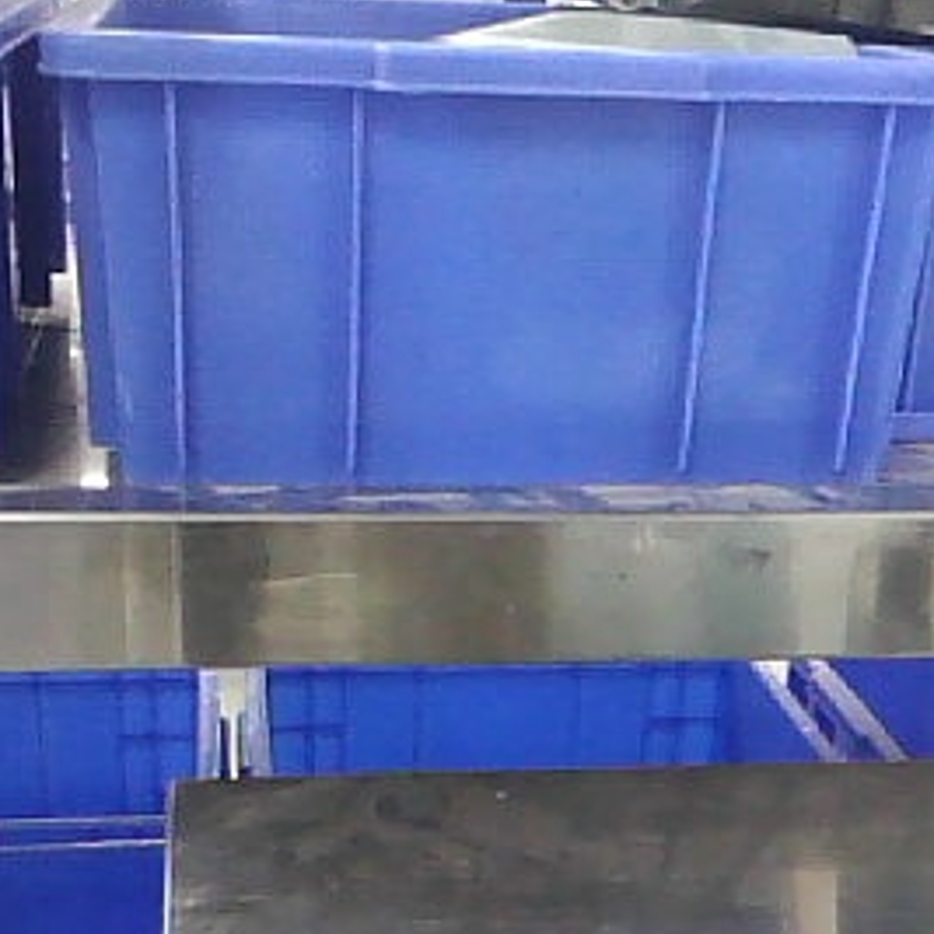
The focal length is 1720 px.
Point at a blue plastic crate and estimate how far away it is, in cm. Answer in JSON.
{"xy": [393, 257], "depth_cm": 64.0}
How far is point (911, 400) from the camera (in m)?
0.794
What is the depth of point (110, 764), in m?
1.438
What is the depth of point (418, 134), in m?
0.622
